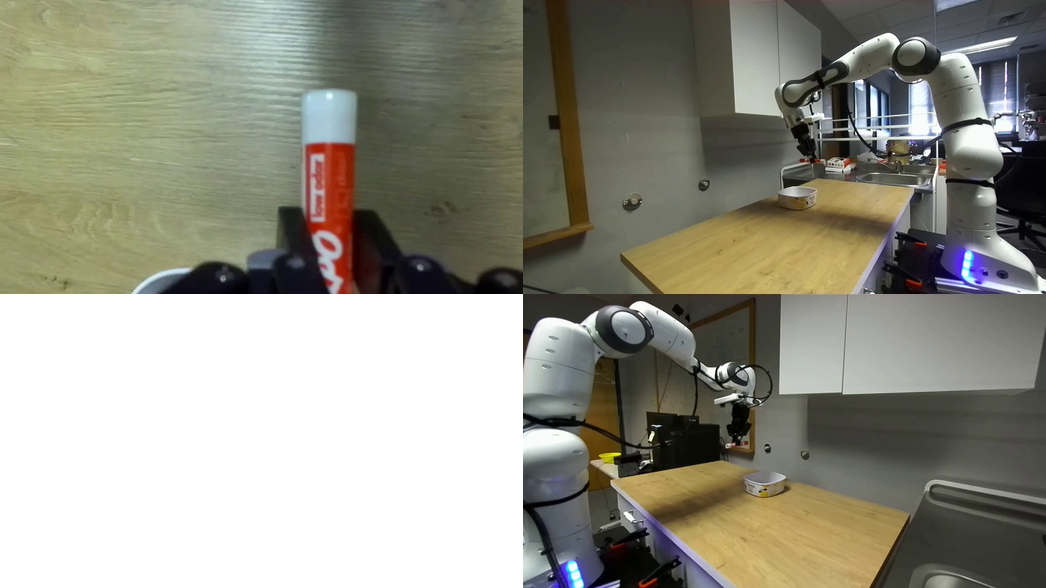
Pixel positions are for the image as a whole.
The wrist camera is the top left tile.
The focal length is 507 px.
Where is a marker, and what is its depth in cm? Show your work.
Position in the image: (330, 173)
Edges: (302, 198), (353, 199)
Size in pixels = √((353 - 302)² + (199 - 198)²) = 51 px
Real size ≈ 1.7 cm
Depth = focal length · real size / size in pixels = 507 · 1.7 / 51 = 16.9 cm
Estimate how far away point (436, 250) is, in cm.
38.3
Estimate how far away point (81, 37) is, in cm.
42.7
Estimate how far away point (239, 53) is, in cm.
40.5
